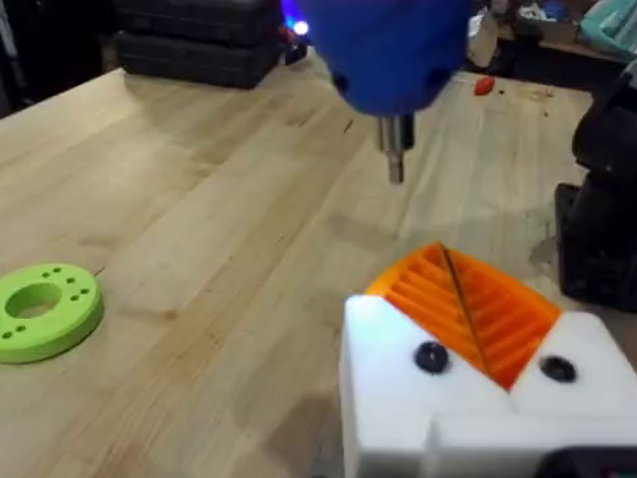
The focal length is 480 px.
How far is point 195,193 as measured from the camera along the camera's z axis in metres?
0.529

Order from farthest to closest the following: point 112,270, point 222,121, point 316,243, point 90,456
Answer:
1. point 222,121
2. point 316,243
3. point 112,270
4. point 90,456

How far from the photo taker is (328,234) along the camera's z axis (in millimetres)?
482

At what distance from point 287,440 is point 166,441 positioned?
0.075 m

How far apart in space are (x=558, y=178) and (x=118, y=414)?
0.550 m

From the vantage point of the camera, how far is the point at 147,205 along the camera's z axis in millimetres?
505

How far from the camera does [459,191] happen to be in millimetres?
564

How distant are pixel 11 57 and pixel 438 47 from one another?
2.602 m

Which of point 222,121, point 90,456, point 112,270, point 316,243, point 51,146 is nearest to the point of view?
point 90,456

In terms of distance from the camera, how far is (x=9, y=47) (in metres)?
2.150

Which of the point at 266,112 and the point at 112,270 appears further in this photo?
the point at 266,112

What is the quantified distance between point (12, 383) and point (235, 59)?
56.7 centimetres

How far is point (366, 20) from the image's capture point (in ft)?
0.381

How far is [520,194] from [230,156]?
352 mm

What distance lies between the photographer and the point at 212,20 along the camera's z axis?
0.730 meters

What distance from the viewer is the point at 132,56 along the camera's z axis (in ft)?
2.574

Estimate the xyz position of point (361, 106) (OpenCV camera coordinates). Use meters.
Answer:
(0.012, -0.037, 0.134)

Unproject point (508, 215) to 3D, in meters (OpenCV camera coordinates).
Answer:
(0.209, -0.025, 0.528)

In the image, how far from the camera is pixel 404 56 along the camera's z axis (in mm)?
120

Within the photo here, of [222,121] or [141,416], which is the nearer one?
[141,416]

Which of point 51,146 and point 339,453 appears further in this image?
point 51,146

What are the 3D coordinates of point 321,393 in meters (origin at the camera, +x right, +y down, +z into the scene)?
(0.002, 0.107, 0.333)

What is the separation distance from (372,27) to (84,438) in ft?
0.972
